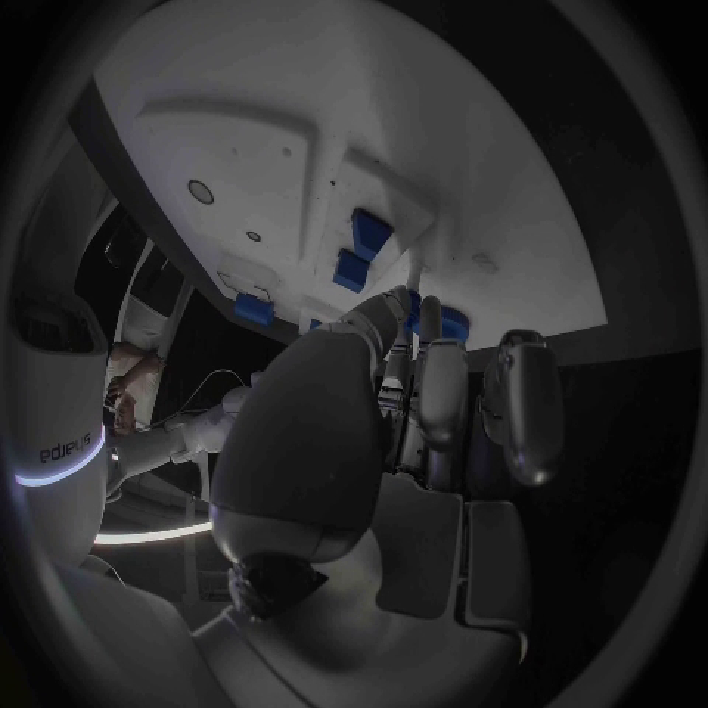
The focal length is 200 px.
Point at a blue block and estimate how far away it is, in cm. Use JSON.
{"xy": [369, 235], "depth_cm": 9.3}
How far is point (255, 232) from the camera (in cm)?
12.9
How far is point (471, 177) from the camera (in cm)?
6.4
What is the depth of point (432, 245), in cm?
10.8
